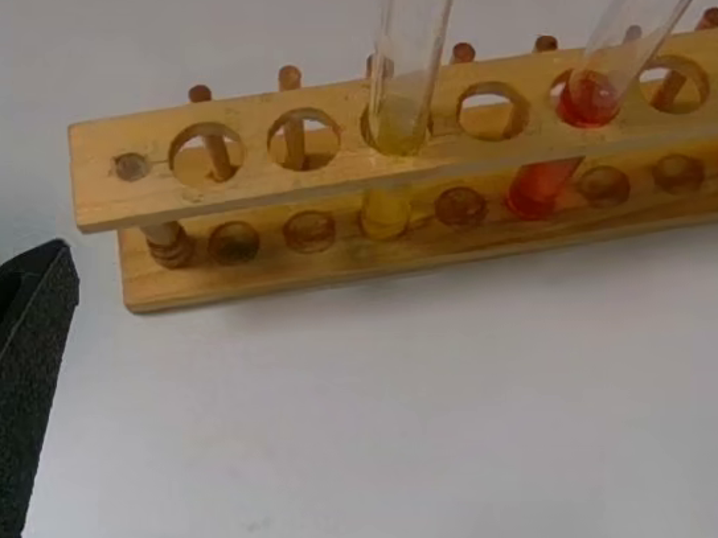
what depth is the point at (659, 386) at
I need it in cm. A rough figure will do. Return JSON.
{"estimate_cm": 33}
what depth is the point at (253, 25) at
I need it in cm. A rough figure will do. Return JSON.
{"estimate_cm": 39}
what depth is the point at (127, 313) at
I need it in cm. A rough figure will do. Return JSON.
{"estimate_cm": 33}
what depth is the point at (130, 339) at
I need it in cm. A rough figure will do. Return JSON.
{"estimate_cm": 33}
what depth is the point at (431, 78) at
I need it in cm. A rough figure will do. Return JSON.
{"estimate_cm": 23}
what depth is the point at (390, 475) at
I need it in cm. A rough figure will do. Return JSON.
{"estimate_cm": 31}
